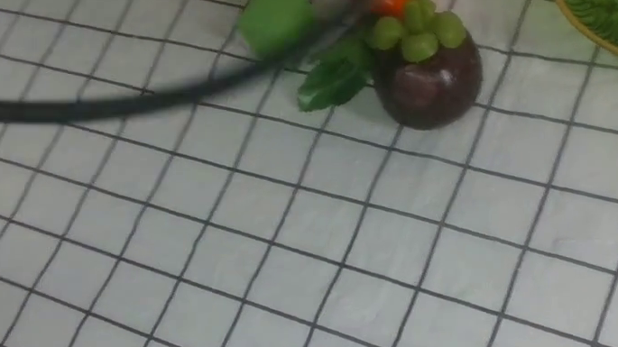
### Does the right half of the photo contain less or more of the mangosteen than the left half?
more

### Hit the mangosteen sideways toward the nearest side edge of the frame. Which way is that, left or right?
right

